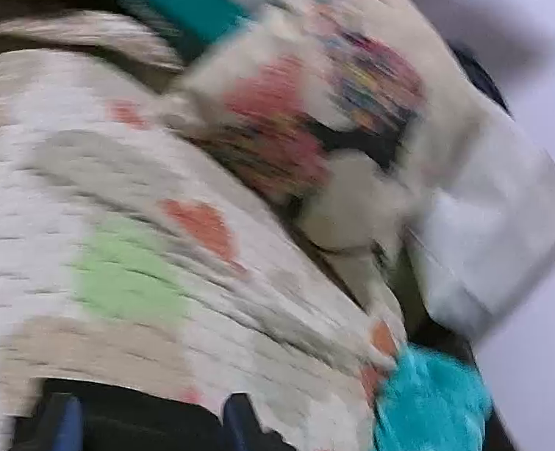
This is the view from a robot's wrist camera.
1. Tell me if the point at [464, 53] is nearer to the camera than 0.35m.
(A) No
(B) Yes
A
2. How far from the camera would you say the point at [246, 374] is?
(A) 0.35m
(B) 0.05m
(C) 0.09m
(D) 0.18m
A
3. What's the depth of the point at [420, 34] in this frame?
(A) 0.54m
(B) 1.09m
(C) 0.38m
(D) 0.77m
A
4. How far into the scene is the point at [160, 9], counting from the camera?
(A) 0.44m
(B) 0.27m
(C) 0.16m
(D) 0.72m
A
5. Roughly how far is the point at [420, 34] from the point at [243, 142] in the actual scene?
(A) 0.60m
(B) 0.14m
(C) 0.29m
C
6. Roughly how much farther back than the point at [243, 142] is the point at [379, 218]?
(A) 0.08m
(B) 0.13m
A
